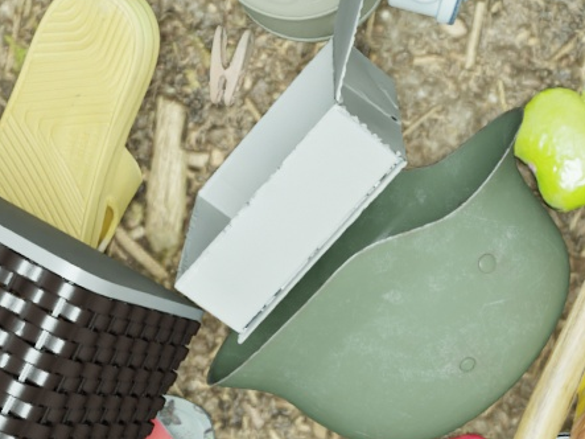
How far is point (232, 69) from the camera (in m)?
0.89
